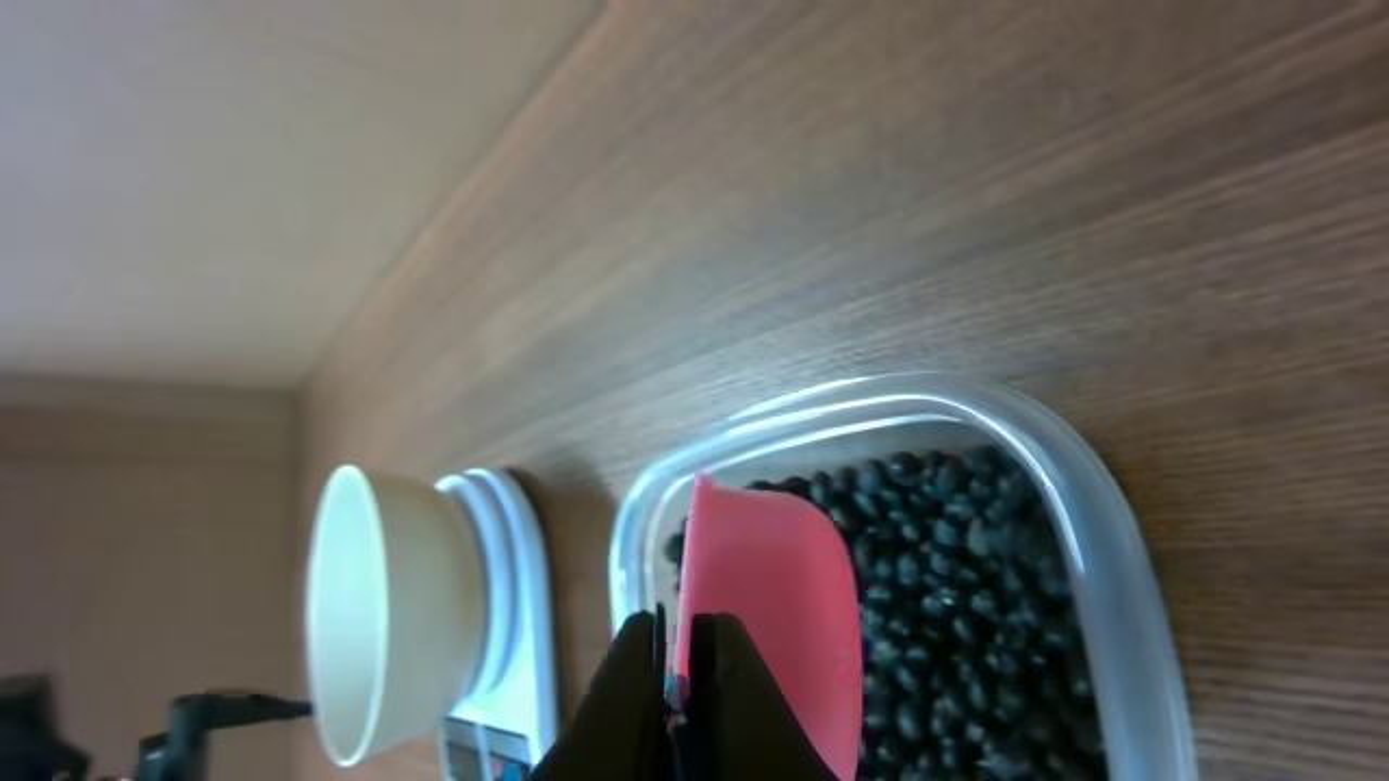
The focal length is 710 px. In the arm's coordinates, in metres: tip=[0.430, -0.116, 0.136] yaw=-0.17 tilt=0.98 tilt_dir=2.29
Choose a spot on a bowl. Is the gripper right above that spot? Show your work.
Bowl: pixel (847, 421)
Spot straight below the gripper: (1058, 569)
Offset right in the image ≈ -0.031 m
Offset up in the image ≈ 0.036 m
Image right, in the arm's axes = (cos(yaw), sin(yaw)) = (cos(-0.17), sin(-0.17)) = (0.986, -0.169)
Image up, in the arm's axes = (-sin(yaw), cos(yaw)) = (0.169, 0.986)
Move = offset right × image right + offset up × image up = -0.031 × (0.986, -0.169) + 0.036 × (0.169, 0.986) = (-0.024, 0.041) m
Target = tip + move = (0.430, -0.116) + (-0.024, 0.041) = (0.406, -0.075) m
Distance to move = √((-0.024)² + 0.041²) = 0.048 m
Lined up (within 0.02 m)? 0.048 ≥ 0.02, so no
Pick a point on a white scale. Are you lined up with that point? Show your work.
White scale: pixel (500, 730)
Spot straight below the gripper: (1058, 569)
Offset right in the image ≈ -0.330 m
Offset up in the image ≈ -0.130 m
Image right, in the arm's axes = (cos(yaw), sin(yaw)) = (cos(-0.17), sin(-0.17)) = (0.986, -0.169)
Image up, in the arm's axes = (-sin(yaw), cos(yaw)) = (0.169, 0.986)
Move = offset right × image right + offset up × image up = -0.330 × (0.986, -0.169) + (-0.130) × (0.169, 0.986) = (-0.347, -0.072) m
Target = tip + move = (0.430, -0.116) + (-0.347, -0.072) = (0.083, -0.188) m
Distance to move = √((-0.347)² + (-0.072)²) = 0.354 m
Lined up (within 0.02 m)? 0.354 ≥ 0.02, so no
